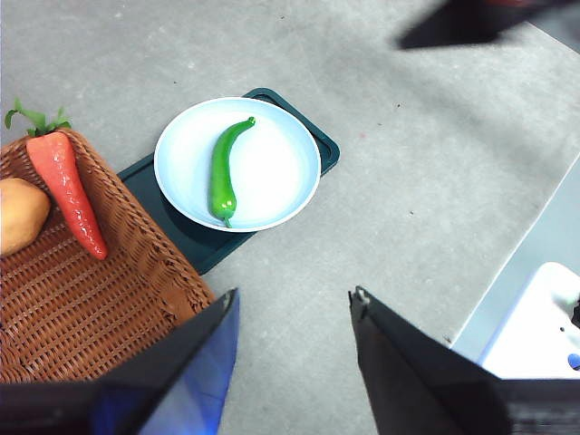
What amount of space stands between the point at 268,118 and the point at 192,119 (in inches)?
3.92

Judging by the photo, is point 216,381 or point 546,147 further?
point 546,147

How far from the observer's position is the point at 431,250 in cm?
50.7

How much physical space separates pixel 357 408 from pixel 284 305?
125mm

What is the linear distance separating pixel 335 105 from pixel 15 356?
479mm

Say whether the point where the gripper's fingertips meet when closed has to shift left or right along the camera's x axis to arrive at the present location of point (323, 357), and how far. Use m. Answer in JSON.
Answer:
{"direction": "right", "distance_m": 0.026}

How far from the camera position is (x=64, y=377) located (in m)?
0.373

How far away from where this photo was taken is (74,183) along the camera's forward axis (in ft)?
1.382

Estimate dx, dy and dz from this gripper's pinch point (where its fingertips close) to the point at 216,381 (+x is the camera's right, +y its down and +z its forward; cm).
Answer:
(-2.1, 1.1, -1.9)

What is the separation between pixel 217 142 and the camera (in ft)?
1.688

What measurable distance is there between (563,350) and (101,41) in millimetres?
714

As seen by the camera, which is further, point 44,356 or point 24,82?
point 24,82

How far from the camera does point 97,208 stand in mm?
443

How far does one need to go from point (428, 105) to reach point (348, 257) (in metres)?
0.291

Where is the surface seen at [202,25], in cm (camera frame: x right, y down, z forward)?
(-14.4, -29.4, 63.2)

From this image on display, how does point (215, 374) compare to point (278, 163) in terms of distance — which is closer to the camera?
point (215, 374)

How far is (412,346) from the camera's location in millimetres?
91

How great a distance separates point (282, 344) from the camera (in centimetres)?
42.8

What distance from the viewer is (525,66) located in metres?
0.698

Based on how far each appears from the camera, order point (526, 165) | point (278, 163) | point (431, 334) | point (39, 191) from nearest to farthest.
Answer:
point (39, 191) < point (431, 334) < point (278, 163) < point (526, 165)

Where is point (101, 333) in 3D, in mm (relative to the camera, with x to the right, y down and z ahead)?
(-187, 110, 395)

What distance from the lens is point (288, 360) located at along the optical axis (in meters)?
0.422

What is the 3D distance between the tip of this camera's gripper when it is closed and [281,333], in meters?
0.324

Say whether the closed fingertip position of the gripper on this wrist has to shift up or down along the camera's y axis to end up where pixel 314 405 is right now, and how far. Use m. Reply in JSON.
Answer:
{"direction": "down", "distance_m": 0.155}

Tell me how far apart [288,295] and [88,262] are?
0.212 meters

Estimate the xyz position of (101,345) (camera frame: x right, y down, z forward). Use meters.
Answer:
(-0.184, 0.120, 0.390)

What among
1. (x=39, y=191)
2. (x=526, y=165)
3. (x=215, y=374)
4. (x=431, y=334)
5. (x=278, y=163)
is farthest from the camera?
(x=526, y=165)
